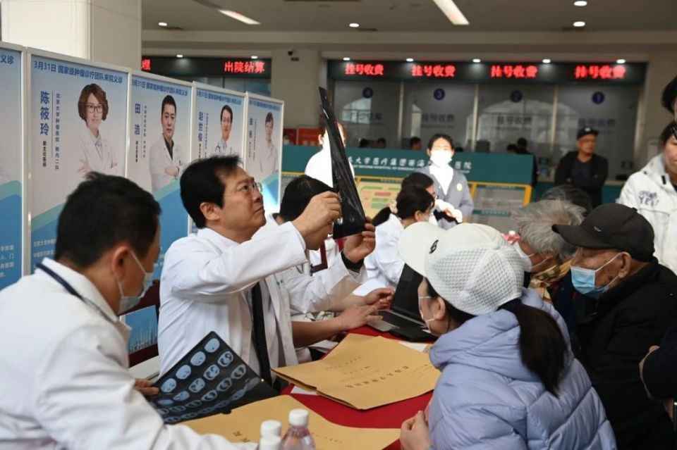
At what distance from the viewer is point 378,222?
3947mm

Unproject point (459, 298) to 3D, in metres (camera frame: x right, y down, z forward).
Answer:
(0.27, 0.16, 1.38)

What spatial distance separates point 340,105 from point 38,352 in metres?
12.8

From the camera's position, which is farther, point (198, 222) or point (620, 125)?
point (620, 125)

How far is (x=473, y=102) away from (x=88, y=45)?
383 inches

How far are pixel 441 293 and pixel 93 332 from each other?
2.43ft

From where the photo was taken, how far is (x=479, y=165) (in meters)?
8.64

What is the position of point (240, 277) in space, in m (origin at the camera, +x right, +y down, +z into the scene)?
(-0.26, 0.14, 1.67)

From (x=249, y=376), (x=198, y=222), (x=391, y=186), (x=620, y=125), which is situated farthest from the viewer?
(x=620, y=125)

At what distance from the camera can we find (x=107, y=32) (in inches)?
165

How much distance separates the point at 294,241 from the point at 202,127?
2.63 metres

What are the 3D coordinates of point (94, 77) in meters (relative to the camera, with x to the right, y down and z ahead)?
(-1.21, -0.74, 3.13)

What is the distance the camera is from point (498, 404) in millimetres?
1219

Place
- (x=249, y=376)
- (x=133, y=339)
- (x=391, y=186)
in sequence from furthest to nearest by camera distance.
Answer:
(x=391, y=186)
(x=133, y=339)
(x=249, y=376)

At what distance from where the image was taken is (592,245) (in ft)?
7.11

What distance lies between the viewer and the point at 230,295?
183 centimetres

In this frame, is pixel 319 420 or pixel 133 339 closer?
pixel 319 420

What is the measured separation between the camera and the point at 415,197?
378 cm

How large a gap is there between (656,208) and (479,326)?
2679 millimetres

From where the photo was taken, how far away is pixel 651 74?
34.9 feet

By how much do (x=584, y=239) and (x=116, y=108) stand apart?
7.91 ft

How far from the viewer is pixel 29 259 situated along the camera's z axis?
110 inches

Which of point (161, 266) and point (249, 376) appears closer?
point (249, 376)
